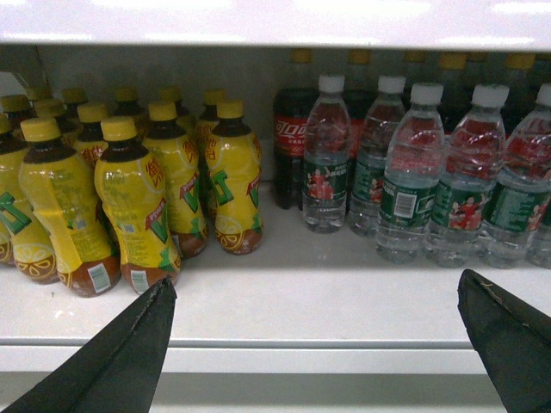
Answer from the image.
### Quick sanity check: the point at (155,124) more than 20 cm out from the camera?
yes

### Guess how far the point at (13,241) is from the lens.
39.2 cm

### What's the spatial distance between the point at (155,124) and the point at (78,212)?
12.4 cm

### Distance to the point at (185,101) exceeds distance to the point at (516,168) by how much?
17.5 cm

